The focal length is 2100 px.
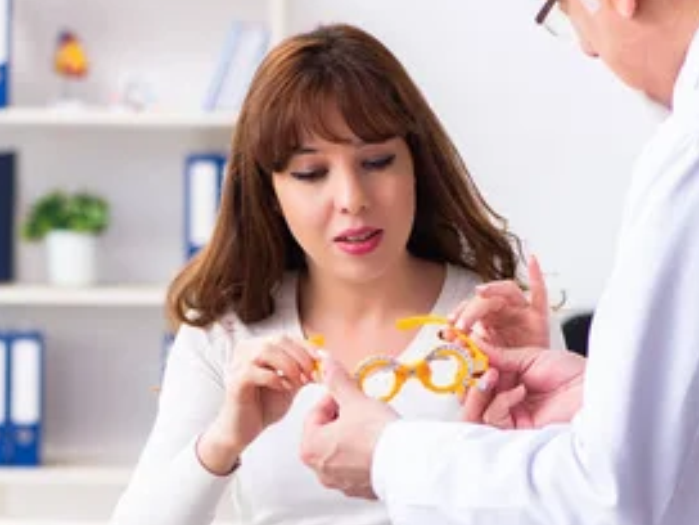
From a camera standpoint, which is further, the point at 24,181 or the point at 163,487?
the point at 24,181

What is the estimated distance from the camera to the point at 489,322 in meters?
2.18

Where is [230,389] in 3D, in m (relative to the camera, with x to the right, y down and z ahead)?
(-0.12, 0.13, 2.13)

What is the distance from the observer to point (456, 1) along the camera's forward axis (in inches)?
191

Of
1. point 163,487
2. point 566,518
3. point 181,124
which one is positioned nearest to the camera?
point 566,518

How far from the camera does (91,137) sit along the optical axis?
493cm

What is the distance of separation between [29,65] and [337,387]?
3204 mm

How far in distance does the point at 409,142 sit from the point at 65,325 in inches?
106

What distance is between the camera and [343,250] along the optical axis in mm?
2357

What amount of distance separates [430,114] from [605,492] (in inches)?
36.8

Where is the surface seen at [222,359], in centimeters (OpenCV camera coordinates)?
(-14, 11, 236)

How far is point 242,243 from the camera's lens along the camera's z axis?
2.45 m

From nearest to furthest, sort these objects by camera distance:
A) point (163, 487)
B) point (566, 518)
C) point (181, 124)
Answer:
point (566, 518) → point (163, 487) → point (181, 124)

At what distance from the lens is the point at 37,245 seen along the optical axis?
16.2ft

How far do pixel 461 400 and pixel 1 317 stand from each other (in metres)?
2.88

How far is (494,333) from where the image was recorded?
218cm

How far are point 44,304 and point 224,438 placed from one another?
2902mm

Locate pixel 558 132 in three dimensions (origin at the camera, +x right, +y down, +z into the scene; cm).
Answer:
(48, -30, 487)

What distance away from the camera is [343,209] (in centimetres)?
233

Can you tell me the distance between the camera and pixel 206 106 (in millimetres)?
4714

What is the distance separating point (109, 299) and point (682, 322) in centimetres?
323

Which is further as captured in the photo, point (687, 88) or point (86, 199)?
point (86, 199)

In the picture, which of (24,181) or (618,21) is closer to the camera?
(618,21)
